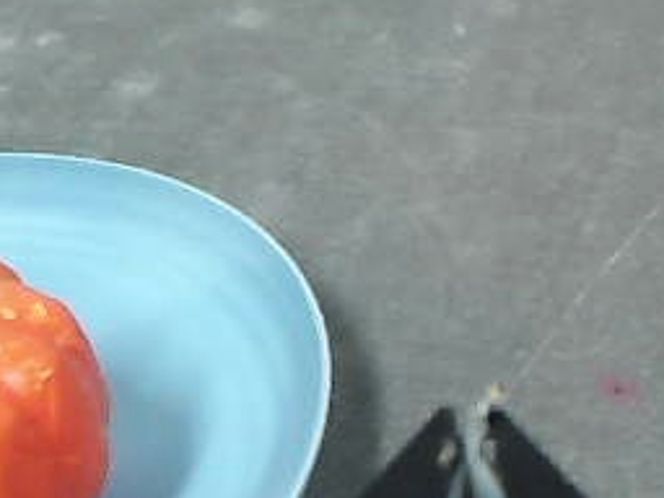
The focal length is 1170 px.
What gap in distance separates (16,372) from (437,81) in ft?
0.752

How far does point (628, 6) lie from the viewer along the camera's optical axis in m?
0.465

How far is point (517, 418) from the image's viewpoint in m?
0.291

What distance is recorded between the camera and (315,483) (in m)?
0.281

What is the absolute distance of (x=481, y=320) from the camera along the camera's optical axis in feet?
1.054

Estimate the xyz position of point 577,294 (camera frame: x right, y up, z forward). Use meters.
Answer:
(0.069, -0.013, 0.326)

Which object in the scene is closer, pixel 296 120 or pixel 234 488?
pixel 234 488

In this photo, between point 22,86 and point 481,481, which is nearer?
point 481,481

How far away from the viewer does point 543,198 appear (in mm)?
363

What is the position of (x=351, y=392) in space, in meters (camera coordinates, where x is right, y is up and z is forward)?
(0.005, -0.037, 0.304)

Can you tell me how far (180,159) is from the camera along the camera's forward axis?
0.393 metres

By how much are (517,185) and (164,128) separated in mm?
124

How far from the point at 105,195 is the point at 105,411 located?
0.096 metres

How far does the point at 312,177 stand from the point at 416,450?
0.881 feet

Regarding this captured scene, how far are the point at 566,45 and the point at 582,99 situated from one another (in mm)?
41

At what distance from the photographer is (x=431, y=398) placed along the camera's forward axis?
0.299 metres

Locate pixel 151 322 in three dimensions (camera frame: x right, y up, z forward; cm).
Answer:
(-4.8, -2.0, 32.3)

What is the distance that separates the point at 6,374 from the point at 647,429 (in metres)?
0.150

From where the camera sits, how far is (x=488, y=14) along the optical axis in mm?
465

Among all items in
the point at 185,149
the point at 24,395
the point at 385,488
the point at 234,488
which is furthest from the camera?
the point at 185,149

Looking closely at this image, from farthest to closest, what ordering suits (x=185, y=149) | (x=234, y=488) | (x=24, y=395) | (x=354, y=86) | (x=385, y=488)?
(x=354, y=86) > (x=185, y=149) > (x=234, y=488) > (x=24, y=395) > (x=385, y=488)

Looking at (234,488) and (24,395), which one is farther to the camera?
(234,488)

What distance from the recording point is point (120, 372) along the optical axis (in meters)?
0.312
